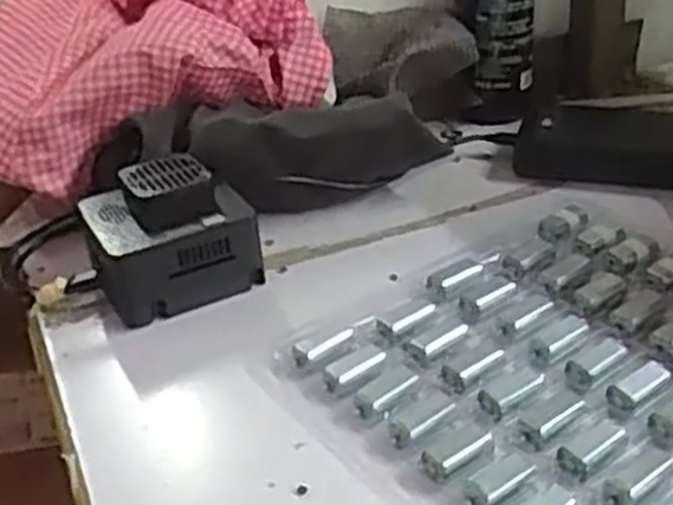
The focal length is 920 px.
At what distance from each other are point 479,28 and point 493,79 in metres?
0.040

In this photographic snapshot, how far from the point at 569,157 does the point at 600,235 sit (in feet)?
0.321

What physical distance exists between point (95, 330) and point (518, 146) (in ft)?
0.951

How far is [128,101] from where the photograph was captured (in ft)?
1.834

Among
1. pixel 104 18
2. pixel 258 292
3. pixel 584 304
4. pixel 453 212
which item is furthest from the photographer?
pixel 104 18

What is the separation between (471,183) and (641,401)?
0.773ft

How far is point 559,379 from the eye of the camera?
0.402m

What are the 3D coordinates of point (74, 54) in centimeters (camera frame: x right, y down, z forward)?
(-16.2, -12.3, 58.3)

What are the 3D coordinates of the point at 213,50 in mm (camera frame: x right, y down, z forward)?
(-74, -123, 563)

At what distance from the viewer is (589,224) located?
51.0cm

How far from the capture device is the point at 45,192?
55.5cm

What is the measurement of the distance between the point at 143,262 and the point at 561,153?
0.275 metres

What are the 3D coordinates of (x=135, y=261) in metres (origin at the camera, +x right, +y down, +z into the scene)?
(-0.098, 0.004, 0.461)

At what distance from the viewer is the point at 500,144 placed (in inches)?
23.93

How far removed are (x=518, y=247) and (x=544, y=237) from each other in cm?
1.9

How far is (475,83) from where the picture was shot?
65.2 cm

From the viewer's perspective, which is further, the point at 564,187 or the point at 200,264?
the point at 564,187

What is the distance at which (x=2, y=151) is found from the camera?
1.801 ft

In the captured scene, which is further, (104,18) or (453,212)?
(104,18)

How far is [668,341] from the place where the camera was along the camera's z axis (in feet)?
1.367

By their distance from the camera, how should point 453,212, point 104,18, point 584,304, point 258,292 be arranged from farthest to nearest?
point 104,18, point 453,212, point 258,292, point 584,304

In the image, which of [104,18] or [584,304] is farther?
[104,18]

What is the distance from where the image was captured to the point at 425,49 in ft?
2.022
